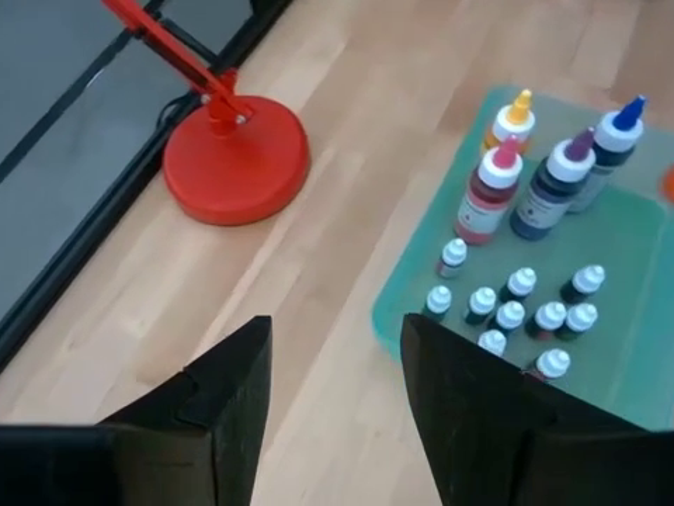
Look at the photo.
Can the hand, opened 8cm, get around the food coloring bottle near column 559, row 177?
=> Yep
